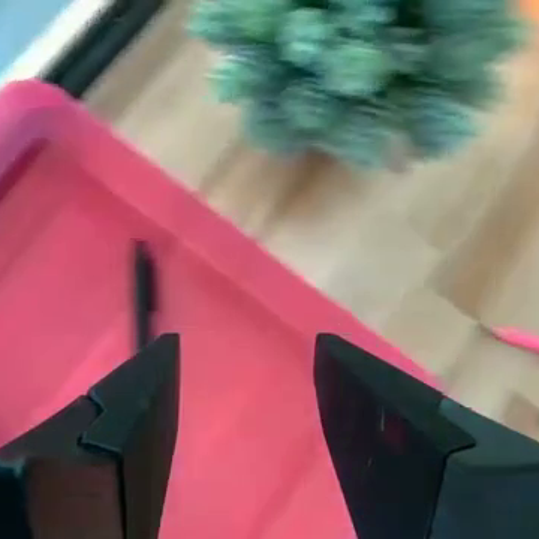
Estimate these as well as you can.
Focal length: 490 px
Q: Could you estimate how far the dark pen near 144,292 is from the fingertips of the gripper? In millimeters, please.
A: 175 mm
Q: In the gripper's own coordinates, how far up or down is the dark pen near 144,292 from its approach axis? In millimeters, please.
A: down by 49 mm
